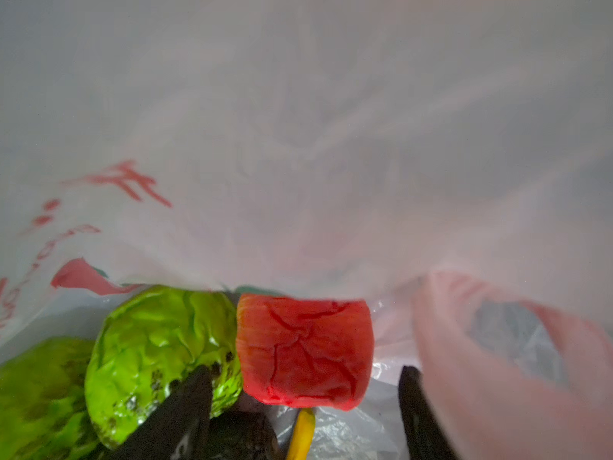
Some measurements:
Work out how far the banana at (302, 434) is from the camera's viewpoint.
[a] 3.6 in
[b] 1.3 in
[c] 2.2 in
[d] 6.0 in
d
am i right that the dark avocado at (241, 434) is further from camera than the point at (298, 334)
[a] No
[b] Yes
b
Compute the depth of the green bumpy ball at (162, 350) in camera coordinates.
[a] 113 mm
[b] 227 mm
a
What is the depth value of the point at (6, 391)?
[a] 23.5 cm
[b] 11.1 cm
b
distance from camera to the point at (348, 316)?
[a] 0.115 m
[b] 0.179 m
a
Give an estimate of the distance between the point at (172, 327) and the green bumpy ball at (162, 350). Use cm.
1.0 cm.
